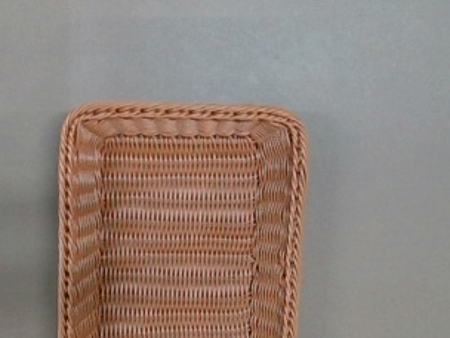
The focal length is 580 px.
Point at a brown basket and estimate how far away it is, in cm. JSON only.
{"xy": [184, 196], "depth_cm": 62.3}
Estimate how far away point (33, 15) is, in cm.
60.0
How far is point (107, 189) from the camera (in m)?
0.619
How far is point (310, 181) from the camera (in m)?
0.631
